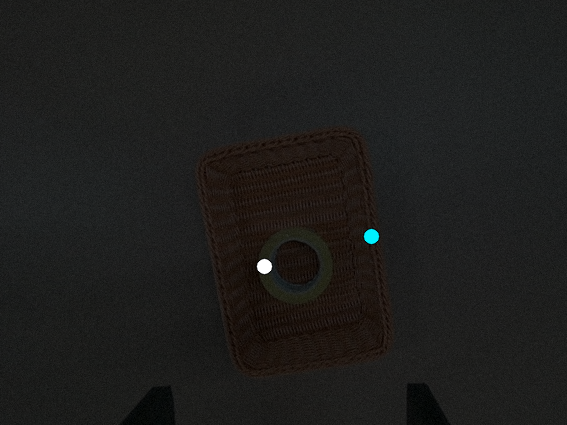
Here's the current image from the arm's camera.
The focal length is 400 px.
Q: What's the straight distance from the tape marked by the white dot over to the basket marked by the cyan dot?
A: 16.1 cm
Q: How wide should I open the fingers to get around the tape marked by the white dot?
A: 10.8 cm
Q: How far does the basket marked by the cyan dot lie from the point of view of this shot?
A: 56.5 cm
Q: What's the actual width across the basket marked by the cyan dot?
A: 24.4 cm
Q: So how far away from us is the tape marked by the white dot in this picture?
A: 58.1 cm
